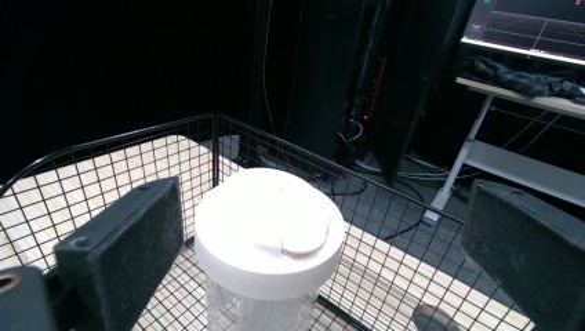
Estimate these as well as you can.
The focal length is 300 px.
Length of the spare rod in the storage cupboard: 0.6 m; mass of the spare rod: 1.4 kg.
- What distance separates the white lid at 269,231 from the camera (meters)? Just the number.
= 0.15
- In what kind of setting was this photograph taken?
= It was taken in a dim indoor room with a dark floor and electronic equipment.
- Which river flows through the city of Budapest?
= The Danube flows through Budapest.
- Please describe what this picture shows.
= The picture shows a gripper's two dark fingers on either side of a clear, white-lidded container at a black wire basket, with cables and a table in the dim background.
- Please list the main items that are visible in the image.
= The image shows a clear container with a white lid, a black wire basket, two dark gripper fingers, cables, a table and part of a screen.
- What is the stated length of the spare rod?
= The stated length of the spare rod is 0.6 m.
